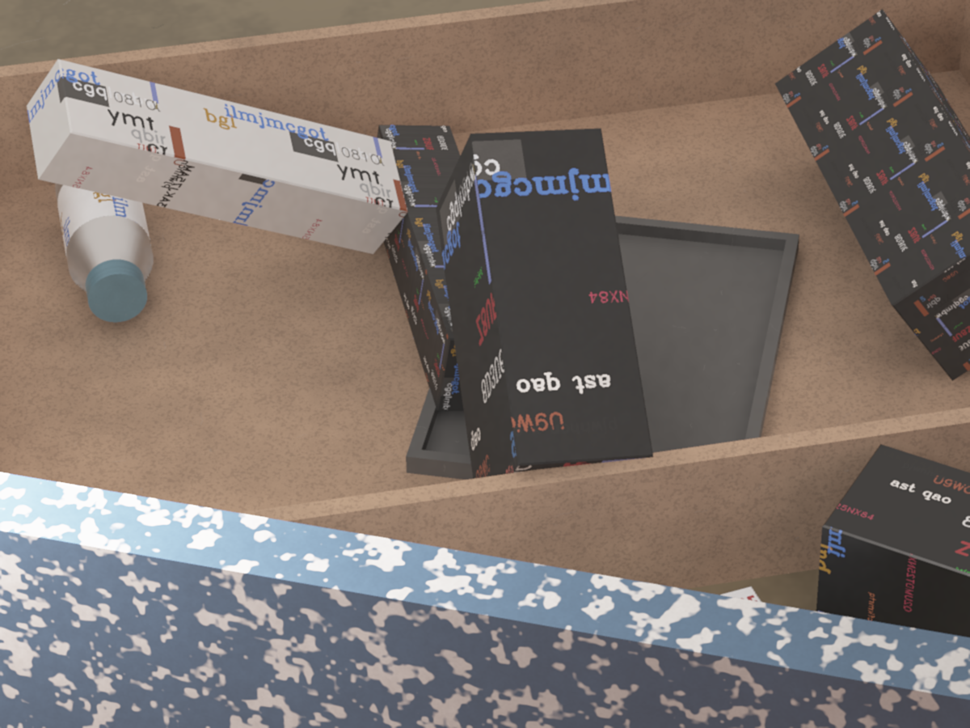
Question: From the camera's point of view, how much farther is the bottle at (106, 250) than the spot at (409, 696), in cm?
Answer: 82

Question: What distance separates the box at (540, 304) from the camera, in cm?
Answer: 137

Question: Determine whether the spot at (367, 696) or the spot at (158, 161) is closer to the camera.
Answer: spot at (367, 696)

